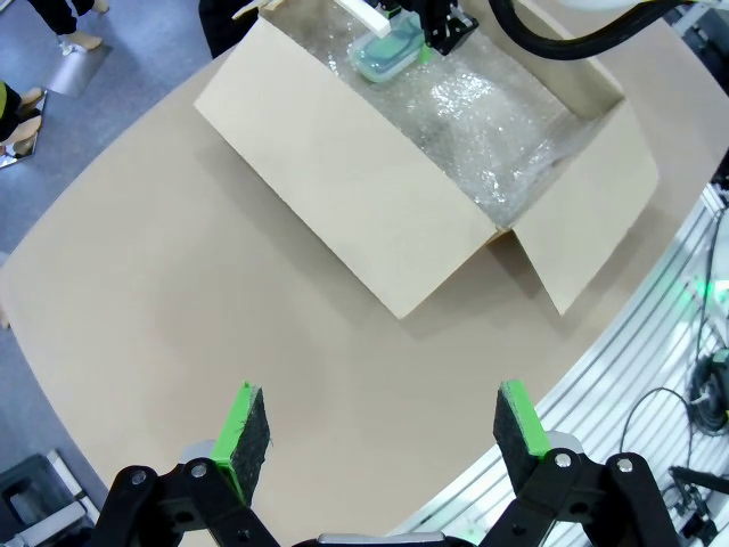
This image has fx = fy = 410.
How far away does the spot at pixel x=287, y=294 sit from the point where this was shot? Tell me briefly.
The distance from the camera to the spot at pixel x=287, y=294 is 0.444 metres.
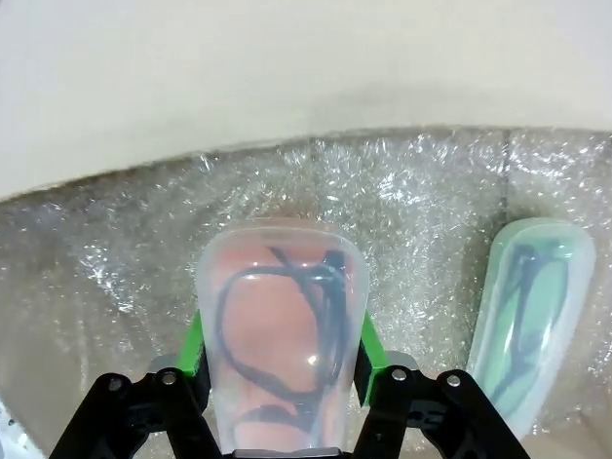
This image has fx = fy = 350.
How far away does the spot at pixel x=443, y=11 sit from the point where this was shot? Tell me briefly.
The distance from the camera to the spot at pixel x=443, y=11 is 0.069 metres.
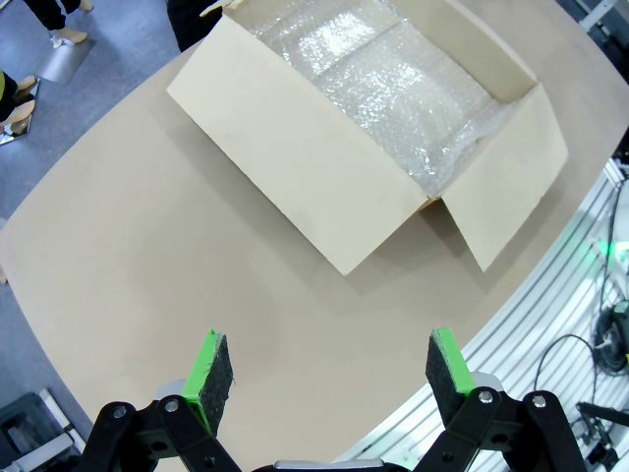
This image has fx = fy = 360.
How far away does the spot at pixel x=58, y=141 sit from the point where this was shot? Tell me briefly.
The distance from the camera to the spot at pixel x=58, y=141 is 1.374 metres.
